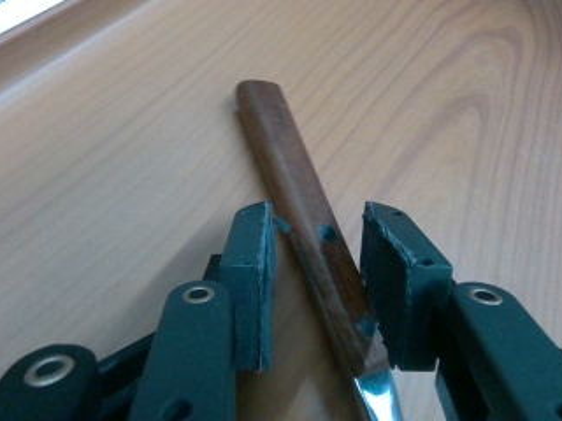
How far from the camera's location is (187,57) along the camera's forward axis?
0.477ft

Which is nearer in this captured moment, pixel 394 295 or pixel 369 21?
pixel 394 295

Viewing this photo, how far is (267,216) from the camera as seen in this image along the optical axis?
92mm

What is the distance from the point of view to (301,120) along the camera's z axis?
0.478 feet

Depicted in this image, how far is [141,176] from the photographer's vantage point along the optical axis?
4.66 inches

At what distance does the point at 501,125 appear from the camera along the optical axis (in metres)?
0.177

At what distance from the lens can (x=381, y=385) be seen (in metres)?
0.083

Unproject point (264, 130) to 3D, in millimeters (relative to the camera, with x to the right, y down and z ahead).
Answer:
(-5, -26, 123)

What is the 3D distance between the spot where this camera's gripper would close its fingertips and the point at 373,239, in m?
0.025

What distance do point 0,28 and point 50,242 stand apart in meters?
0.087

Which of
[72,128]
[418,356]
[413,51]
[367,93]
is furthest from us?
[413,51]

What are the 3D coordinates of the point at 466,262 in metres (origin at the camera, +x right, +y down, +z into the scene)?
(0.066, 0.019, 0.135)

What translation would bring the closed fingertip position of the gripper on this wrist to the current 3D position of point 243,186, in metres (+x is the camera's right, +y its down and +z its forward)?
(-0.023, -0.015, 0.013)

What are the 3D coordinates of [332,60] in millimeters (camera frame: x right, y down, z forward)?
(23, -66, 166)

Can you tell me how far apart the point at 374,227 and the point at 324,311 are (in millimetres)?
27

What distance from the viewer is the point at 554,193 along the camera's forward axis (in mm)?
164

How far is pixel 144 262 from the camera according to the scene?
0.107 meters

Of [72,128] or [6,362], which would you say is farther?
[72,128]

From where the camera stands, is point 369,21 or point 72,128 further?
point 369,21

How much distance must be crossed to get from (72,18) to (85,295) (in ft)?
0.317

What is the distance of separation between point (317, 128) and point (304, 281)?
0.065m

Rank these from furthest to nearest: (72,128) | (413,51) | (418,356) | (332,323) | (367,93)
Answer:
(413,51) > (367,93) > (72,128) > (332,323) > (418,356)

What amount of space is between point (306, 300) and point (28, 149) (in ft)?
0.306

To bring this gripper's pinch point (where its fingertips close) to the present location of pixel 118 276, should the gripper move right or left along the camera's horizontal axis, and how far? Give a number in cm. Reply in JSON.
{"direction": "left", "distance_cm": 5.5}

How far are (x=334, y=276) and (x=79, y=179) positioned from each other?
80 millimetres

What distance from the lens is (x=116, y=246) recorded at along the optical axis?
107 millimetres

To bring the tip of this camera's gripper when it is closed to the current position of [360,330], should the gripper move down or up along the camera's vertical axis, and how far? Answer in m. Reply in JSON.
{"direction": "down", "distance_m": 0.020}
